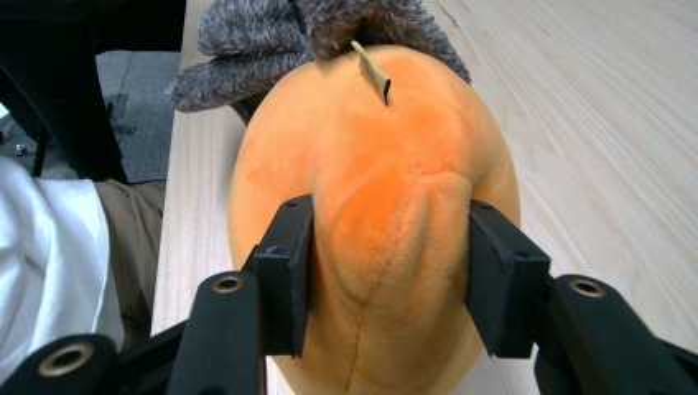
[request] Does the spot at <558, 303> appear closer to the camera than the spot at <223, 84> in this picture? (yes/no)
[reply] yes
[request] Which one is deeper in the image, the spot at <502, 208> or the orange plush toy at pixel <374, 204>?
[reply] the spot at <502, 208>
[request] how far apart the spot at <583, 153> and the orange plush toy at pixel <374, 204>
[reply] 23.0 centimetres
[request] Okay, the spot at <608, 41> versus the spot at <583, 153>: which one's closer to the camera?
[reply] the spot at <583, 153>
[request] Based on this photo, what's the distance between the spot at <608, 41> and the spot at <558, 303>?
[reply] 38.3 centimetres
